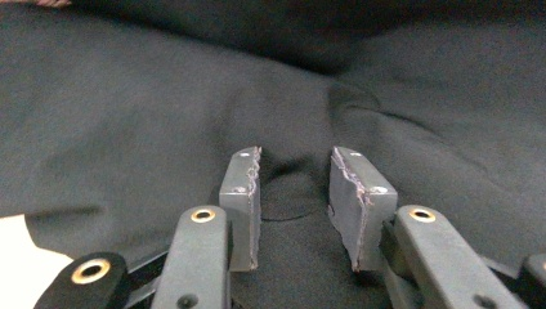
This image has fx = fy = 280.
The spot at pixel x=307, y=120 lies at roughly fifteen centimetres from the camera.
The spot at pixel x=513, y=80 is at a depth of fourteen centimetres.
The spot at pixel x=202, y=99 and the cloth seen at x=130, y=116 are four centimetres apart.
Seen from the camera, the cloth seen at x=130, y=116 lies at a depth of fifteen centimetres.
